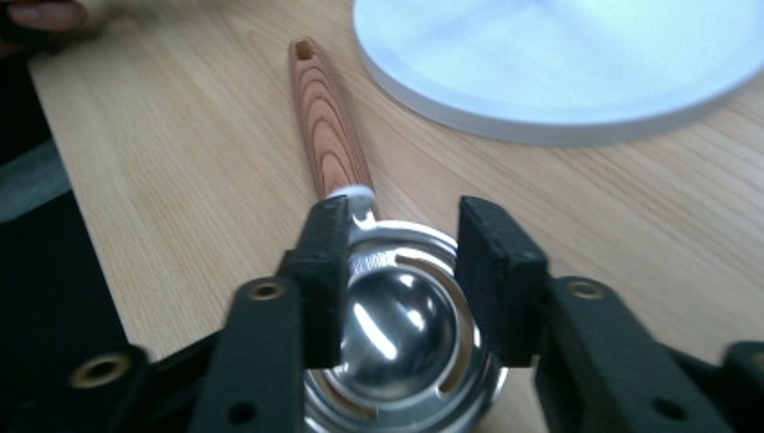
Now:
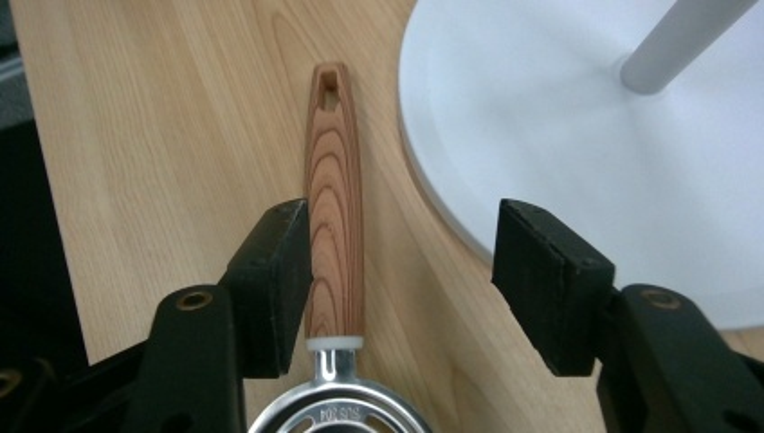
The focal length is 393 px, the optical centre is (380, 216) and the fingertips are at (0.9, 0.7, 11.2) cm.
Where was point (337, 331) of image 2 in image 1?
[350, 183]
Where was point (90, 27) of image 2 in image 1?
[101, 77]
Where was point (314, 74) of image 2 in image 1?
[289, 47]
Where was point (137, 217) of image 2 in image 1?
[152, 184]
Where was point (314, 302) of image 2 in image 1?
[324, 169]
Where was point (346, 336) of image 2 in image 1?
[359, 186]
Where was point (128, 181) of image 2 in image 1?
[141, 162]
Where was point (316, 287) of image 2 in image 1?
[323, 158]
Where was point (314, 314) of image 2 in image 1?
[326, 177]
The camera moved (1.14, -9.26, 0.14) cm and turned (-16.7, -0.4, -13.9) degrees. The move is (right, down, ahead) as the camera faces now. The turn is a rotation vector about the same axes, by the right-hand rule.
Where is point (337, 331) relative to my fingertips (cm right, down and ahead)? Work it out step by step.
Same point in image 1: (350, 183)
Lens distortion: small
Without the rotation = (350, 183) rotated by (16.7, 0.4, 13.9) degrees = (375, 56)
Disparity in y = 56 - 331 = -275 px
Pixels from centre = 56 - 216 = -160 px
Depth = (focal length * move down - pixels from centre * move ahead) / disparity = (393 * (-9.26) - (-160) * 0.14) / (-275) = (-3639.18 - (-22.4)) / (-275) = -3616.78 / (-275) = 13.2 cm
Right of the camera = (x - centre x) * depth / focal length = (337 - 380) * 13.2 / 393 = -1.4 cm
Down from the camera = (y - centre y) * depth / focal length = (331 - 216) * 13.2 / 393 = 3.9 cm
From the fingertips = (right, down, depth) - fingertips = (-1.4, 3.9, 13.2) - (0.9, 0.7, 11.2) = (-2.3, 3.2, 2.0) cm
Between the fingers? no
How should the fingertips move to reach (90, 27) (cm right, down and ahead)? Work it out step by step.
Same point in image 1: (101, 77)
Lens distortion: small
Without the rotation = (101, 77) rotated by (16.7, 0.4, 13.9) degrees = (115, -151)
Disparity in y = -151 - 27 = -178 px
Pixels from centre = -151 - 216 = -367 px
Depth = (focal length * move down - pixels from centre * move ahead) / disparity = (393 * (-9.26) - (-367) * 0.14) / (-178) = (-3639.18 - (-51.38)) / (-178) = -3587.8 / (-178) = 20.2 cm
Right of the camera ~ -15.1 cm
Down from the camera ~ -9.8 cm
From the fingertips = (right, down, depth) - fingertips = (-15.1, -9.8, 20.2) - (0.9, 0.7, 11.2) = (-16.0, -10.5, 9.0) cm
Between the fingers? no
